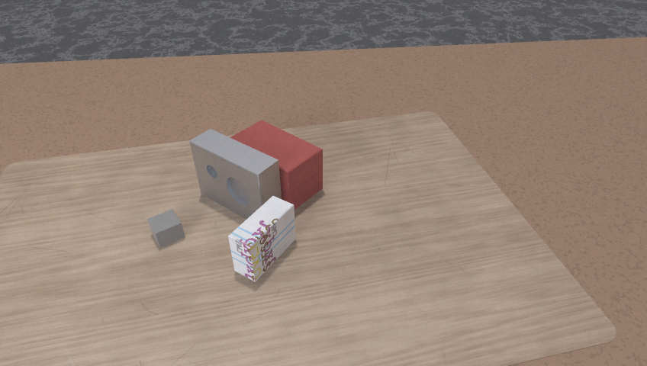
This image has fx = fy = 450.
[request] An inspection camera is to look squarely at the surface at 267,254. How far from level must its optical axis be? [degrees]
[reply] Roughly 0°
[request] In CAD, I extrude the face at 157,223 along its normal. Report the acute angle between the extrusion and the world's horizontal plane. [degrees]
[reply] Roughly 90°
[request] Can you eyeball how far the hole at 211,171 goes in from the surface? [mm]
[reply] Roughly 5 millimetres
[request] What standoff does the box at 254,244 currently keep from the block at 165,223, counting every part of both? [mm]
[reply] Roughly 62 millimetres
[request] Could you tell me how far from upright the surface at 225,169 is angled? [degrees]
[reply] Roughly 0°
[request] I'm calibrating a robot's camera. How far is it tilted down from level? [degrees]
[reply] Roughly 39°
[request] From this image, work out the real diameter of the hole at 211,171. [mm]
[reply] Roughly 14 millimetres
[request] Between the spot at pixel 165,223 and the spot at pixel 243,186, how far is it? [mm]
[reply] Roughly 73 millimetres
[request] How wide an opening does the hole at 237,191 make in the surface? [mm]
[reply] Roughly 28 millimetres
